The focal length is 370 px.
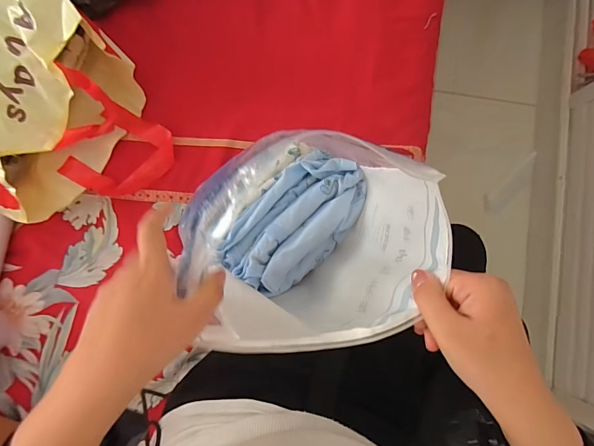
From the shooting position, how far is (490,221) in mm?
1083

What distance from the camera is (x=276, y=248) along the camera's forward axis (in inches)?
16.89

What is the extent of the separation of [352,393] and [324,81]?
463 mm

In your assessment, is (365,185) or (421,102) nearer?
(365,185)

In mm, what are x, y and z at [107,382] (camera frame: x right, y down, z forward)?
(-127, 107, 246)

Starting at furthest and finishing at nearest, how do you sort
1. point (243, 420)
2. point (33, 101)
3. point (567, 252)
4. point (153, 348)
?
1. point (567, 252)
2. point (33, 101)
3. point (243, 420)
4. point (153, 348)

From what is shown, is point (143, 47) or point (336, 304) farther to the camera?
point (143, 47)

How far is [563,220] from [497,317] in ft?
2.96

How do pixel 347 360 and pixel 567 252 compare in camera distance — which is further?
pixel 567 252

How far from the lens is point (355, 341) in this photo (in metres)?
0.30

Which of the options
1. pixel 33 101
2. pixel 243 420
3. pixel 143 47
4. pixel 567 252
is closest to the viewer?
pixel 243 420

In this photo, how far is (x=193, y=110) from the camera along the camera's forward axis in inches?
23.28

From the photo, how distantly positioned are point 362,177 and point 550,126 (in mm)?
879

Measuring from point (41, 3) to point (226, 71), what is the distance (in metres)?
0.25

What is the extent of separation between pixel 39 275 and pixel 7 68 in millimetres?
292

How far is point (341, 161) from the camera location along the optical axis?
44.7cm

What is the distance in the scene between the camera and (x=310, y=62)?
600mm

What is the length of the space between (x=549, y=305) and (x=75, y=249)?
108.1 centimetres

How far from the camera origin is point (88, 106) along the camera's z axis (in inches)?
21.94

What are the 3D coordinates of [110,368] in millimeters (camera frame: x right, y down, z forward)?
(-126, 98, 247)

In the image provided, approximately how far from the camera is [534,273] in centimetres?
101.5

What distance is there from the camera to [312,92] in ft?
1.97

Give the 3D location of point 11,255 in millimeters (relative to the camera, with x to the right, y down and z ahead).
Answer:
(-428, 48, 551)
